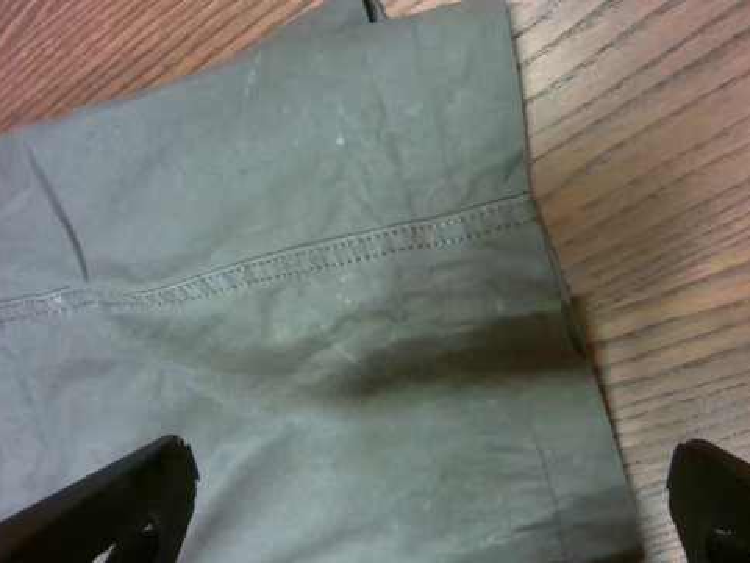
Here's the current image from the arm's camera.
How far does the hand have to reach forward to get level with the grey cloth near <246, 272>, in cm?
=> 12.1 cm
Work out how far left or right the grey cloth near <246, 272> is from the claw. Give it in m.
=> 0.078 m left
